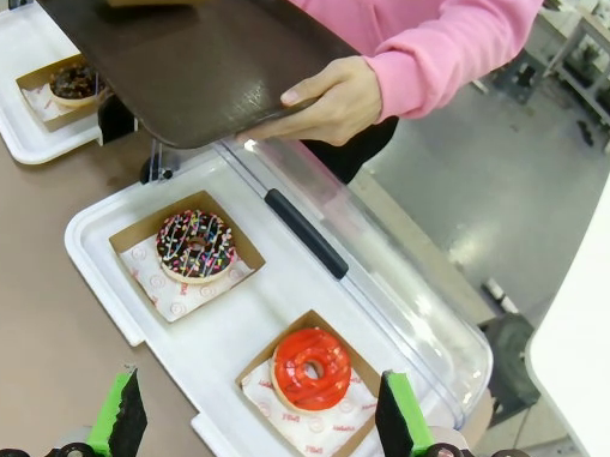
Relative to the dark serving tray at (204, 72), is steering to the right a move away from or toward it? away from
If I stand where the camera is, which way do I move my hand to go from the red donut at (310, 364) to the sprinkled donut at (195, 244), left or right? left
